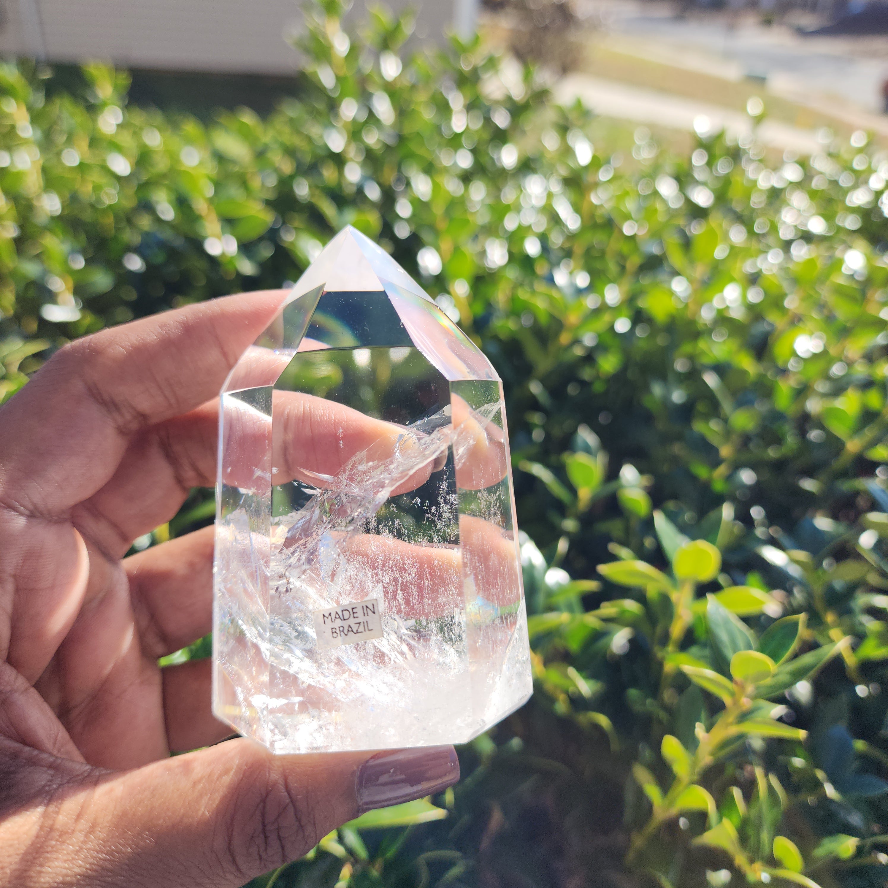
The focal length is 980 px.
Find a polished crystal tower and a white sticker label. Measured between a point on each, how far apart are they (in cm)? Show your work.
Polished crystal tower: at (366, 522), depth ≈ 17.9 cm
White sticker label: at (348, 623), depth ≈ 17.6 cm
Offset in the image plane ≈ 1.8 cm
Depth offset = 17.9 - 17.6 = 0.3 cm
Total distance = sqrt(offset in the image plane^2 + depth offset^2) = sqrt(1.8^2 + 0.3^2) = 1.8 cm
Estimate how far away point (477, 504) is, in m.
0.177
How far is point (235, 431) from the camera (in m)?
0.184
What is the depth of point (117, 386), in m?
0.212
